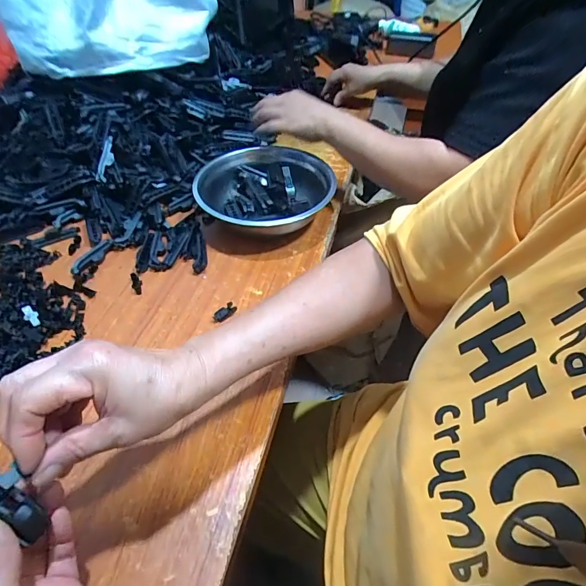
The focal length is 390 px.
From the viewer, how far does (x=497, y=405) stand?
21.4cm

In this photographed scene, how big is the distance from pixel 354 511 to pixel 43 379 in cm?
28.9

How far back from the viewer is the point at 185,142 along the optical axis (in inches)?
25.75

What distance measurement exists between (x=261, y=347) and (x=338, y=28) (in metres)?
1.23

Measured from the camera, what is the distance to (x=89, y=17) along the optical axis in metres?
0.58

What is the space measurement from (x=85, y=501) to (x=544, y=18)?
65.3 centimetres

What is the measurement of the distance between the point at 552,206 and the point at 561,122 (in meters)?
0.05

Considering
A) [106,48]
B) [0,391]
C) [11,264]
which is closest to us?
[0,391]

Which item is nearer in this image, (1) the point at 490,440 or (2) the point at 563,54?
(1) the point at 490,440

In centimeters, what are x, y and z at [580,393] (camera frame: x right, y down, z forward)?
(13.5, 4.7, 18.3)

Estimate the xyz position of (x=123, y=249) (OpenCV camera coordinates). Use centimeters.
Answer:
(-24.1, -6.3, 55.5)

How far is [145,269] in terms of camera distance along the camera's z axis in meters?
0.52

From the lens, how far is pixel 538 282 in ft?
0.69

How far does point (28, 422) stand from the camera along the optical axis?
0.753 feet

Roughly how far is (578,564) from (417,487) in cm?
9.9

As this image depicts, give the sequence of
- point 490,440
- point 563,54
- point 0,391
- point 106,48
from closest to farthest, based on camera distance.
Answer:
point 490,440 → point 0,391 → point 563,54 → point 106,48

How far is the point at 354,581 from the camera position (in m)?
0.34

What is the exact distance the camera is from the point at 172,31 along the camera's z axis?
654 millimetres

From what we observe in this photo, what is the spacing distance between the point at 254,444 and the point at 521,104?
479 millimetres

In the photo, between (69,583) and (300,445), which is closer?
(69,583)

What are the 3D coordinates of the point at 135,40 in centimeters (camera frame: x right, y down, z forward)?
(-25.6, -41.1, 63.2)

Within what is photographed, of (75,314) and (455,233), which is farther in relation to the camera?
(75,314)

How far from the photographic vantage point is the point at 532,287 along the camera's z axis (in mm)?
214
